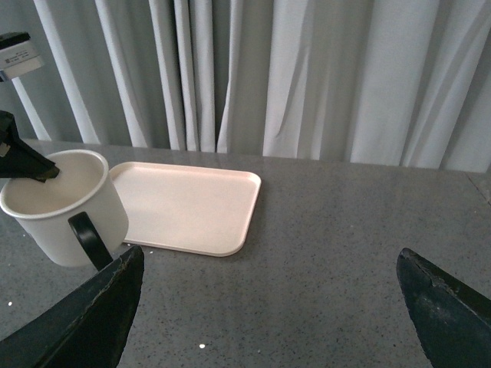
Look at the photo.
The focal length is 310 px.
camera depth of the mug:
27.1 centimetres
left or right the mug:
left
